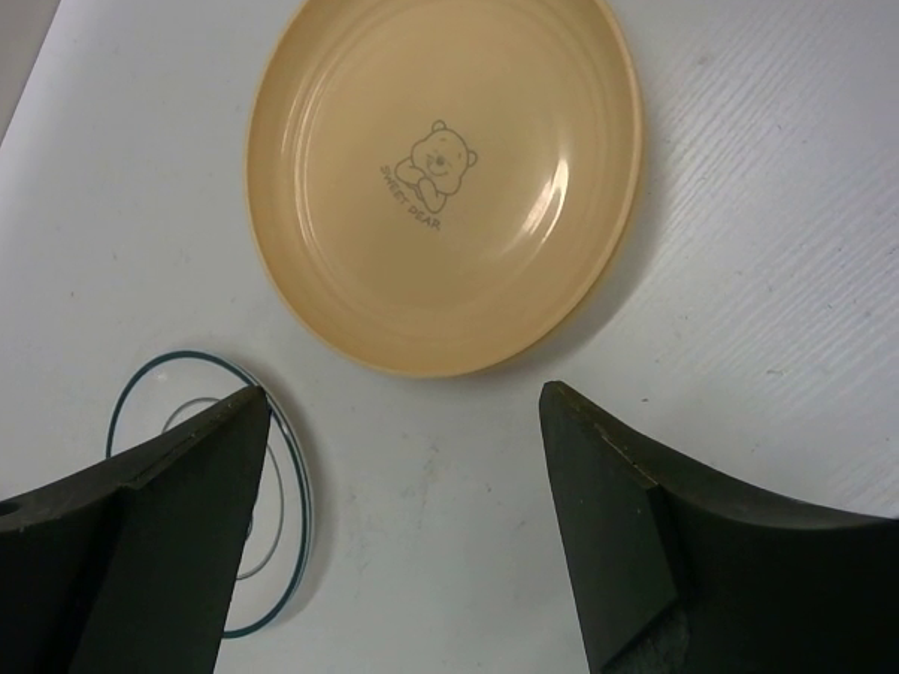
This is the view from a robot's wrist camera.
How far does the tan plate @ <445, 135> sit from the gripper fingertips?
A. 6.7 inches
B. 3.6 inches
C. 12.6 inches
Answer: A
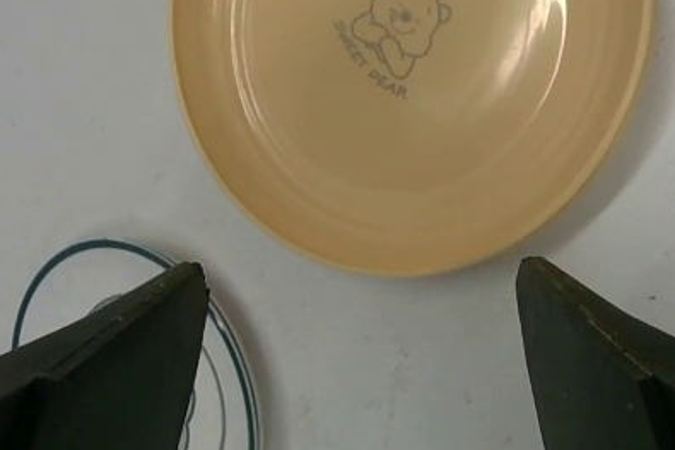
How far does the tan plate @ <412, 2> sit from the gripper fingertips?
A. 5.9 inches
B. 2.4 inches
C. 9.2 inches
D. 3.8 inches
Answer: A
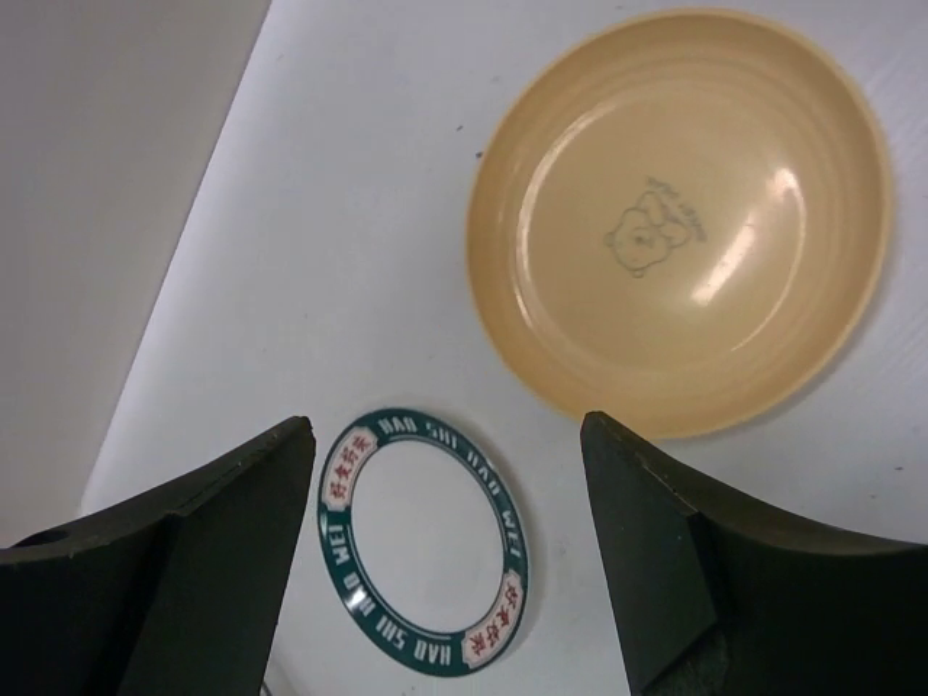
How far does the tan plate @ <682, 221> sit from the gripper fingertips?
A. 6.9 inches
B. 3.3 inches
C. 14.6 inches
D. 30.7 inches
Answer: A
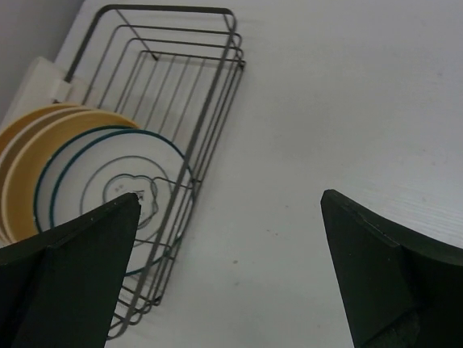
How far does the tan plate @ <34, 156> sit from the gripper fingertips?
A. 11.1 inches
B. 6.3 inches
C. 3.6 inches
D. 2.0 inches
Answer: A
